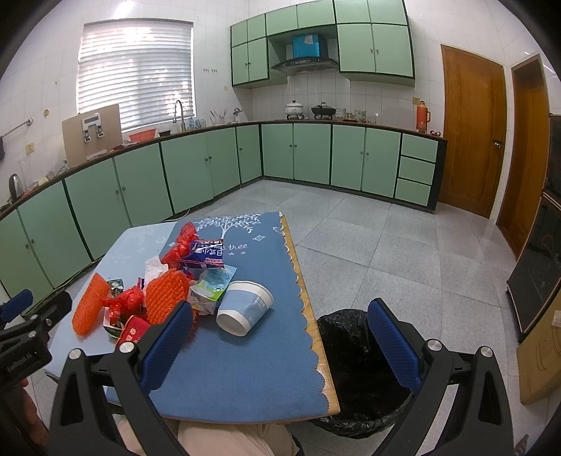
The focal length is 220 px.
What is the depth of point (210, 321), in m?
0.322
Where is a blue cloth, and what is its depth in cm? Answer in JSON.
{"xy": [259, 372], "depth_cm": 24.9}
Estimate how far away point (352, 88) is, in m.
2.068
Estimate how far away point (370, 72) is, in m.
1.543
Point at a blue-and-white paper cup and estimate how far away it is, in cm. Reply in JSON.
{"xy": [244, 307], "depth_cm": 29.5}
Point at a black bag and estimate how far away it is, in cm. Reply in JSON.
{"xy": [358, 368], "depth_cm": 54.5}
